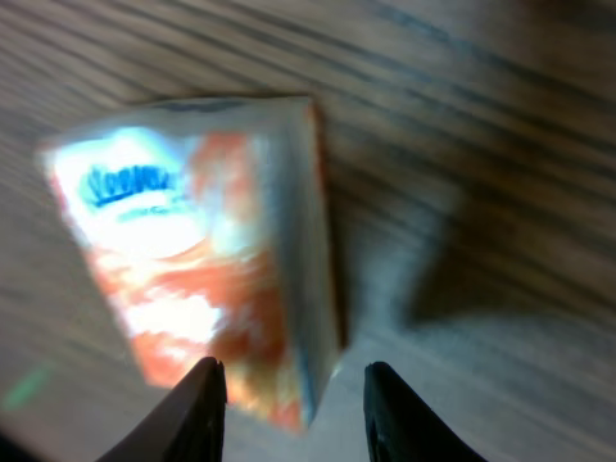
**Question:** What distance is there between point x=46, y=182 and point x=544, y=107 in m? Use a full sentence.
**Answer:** Going straight from point x=46, y=182 to point x=544, y=107 covers 0.139 m.

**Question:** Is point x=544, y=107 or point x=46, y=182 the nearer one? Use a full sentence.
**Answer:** Looking at point x=544, y=107 and point x=46, y=182, what sits nearer the lens is point x=544, y=107.

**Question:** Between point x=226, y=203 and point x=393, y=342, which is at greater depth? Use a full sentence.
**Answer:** Ranking point x=226, y=203 and point x=393, y=342 by depth, the farther comes out as point x=393, y=342.

